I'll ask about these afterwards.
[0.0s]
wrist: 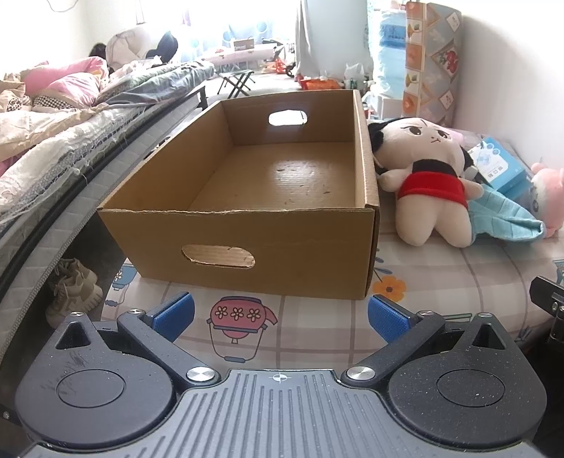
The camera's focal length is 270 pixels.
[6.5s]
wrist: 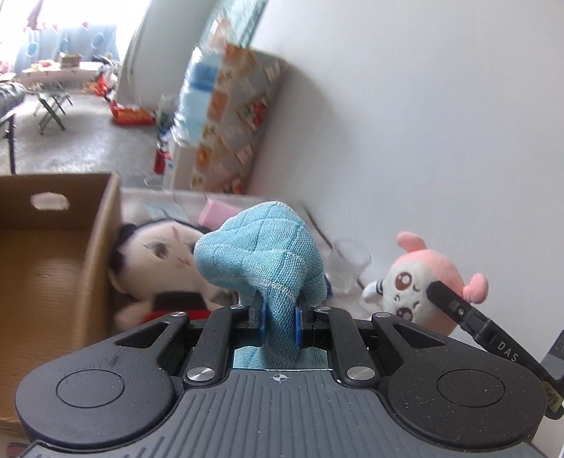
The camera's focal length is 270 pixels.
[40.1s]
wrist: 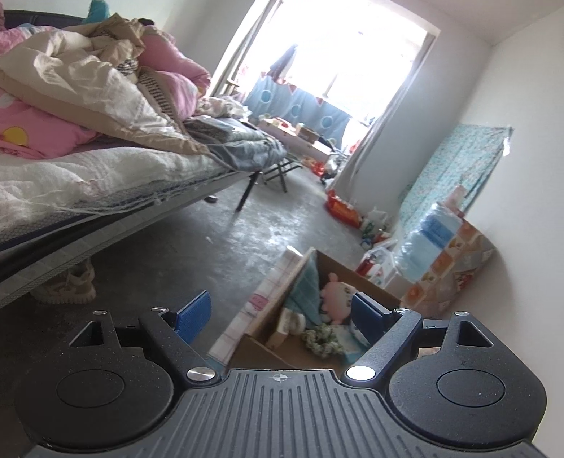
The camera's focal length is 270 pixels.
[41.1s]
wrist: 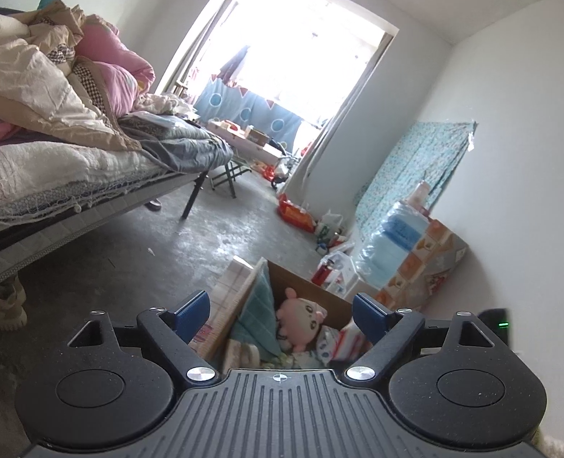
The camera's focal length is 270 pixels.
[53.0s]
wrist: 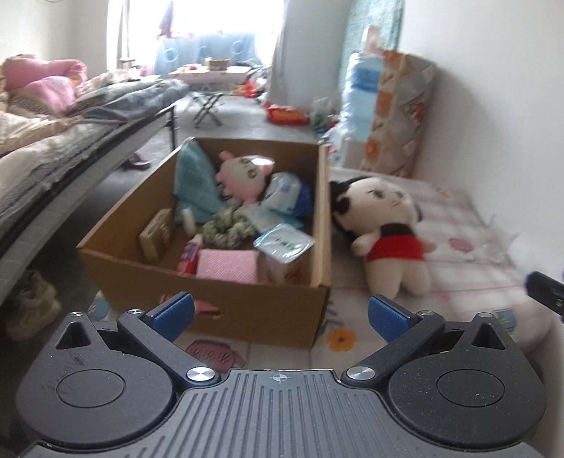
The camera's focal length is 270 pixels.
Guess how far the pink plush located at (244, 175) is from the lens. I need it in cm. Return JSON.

{"value_cm": 48.2}

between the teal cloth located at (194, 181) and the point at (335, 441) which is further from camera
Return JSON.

{"value": "teal cloth located at (194, 181)"}

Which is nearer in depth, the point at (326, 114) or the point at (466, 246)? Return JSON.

{"value": "point at (466, 246)"}

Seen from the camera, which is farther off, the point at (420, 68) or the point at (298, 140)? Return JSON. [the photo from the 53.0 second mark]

{"value": "point at (298, 140)"}

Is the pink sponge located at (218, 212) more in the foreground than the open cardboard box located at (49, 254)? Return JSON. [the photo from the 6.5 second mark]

{"value": false}

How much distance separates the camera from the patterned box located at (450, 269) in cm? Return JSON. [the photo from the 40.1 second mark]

{"value_cm": 91.6}

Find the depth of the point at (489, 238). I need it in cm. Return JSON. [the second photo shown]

{"value_cm": 31.7}

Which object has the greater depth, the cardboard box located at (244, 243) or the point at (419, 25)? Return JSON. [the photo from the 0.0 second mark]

{"value": "point at (419, 25)"}

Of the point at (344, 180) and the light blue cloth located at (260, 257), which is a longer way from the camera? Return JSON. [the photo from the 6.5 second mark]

{"value": "point at (344, 180)"}

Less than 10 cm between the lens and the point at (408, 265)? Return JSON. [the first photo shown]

{"value": false}

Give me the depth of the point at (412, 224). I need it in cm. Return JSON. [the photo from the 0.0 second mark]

{"value_cm": 27.6}

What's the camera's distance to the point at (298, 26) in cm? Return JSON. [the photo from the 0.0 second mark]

{"value_cm": 202.2}

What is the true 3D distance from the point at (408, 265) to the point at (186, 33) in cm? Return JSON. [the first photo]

{"value_cm": 421.3}

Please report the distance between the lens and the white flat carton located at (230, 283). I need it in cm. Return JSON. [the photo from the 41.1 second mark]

{"value_cm": 58.7}

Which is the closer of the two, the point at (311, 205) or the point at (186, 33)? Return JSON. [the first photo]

{"value": "point at (311, 205)"}

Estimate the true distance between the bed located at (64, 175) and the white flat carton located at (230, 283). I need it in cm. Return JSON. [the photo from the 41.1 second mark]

{"value_cm": 42.1}

